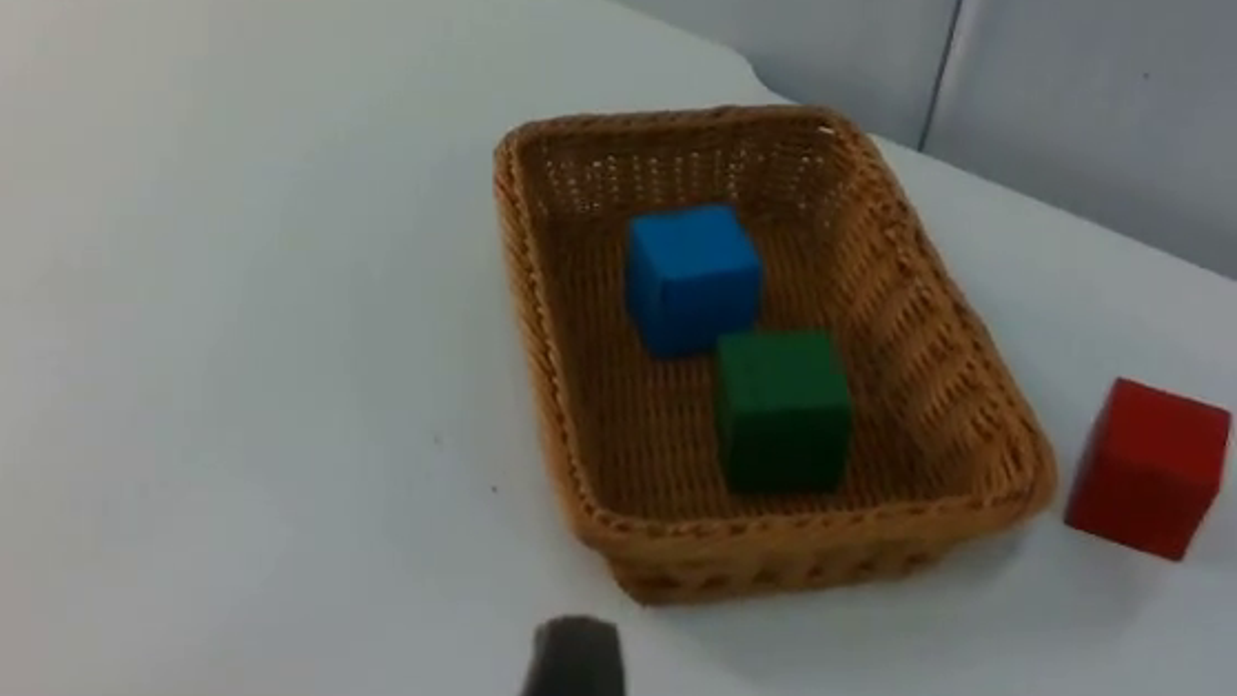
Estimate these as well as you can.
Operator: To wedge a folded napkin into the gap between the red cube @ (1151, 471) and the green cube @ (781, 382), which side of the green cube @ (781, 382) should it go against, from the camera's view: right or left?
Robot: right
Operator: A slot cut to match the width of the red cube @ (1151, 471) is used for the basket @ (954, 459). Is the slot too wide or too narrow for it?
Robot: too narrow
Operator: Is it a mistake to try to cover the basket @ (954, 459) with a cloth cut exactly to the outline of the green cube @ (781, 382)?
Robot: yes
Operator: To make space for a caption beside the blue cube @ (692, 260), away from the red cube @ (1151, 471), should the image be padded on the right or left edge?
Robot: left
